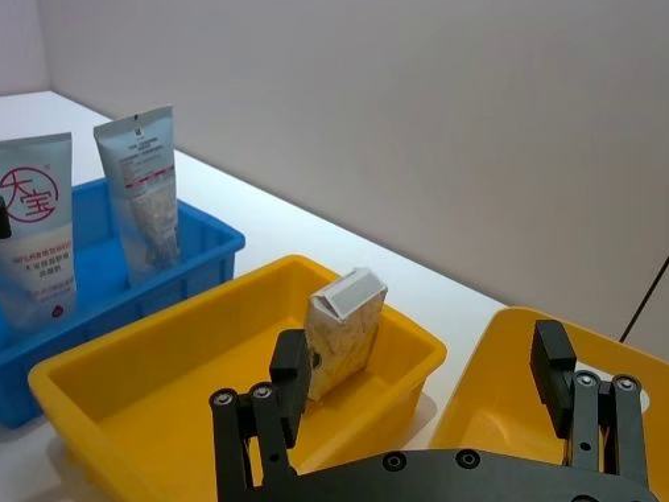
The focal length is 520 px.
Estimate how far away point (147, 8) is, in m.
0.691
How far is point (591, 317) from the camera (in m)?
0.579
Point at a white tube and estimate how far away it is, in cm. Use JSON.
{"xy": [143, 192], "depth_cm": 43.1}
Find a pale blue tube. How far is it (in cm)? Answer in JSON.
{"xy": [32, 225], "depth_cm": 35.6}
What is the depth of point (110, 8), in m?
0.724
